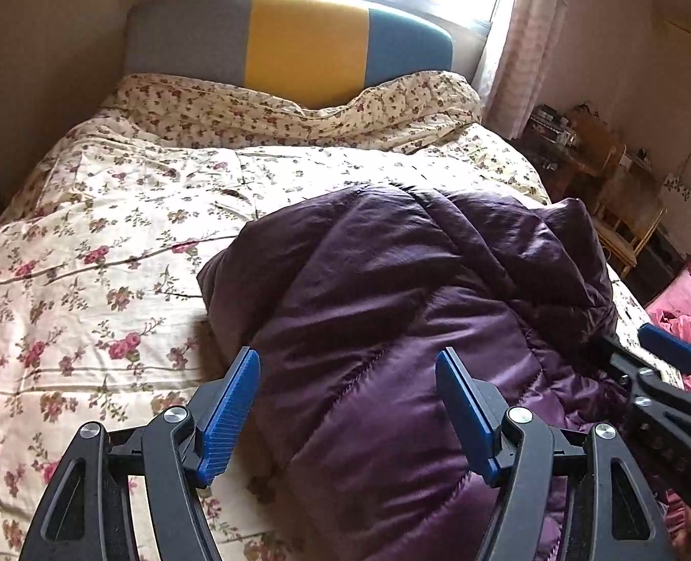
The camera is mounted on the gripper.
Operator: Not the pixel distance, the real one: how far is the point at (568, 254) from the point at (565, 438), in centimeters?
Robot: 10.8 centimeters
Operator: From this vantage point, how far off is the point at (565, 438), in centimeters?
Robot: 6.3 centimeters
Operator: Measure the point at (251, 167) to the point at (490, 427), straight line. Answer in centimeters.
Robot: 53.9 centimeters
Operator: is the camera less than 10 centimeters away from the point at (209, 281)
Yes or no?
Robot: No
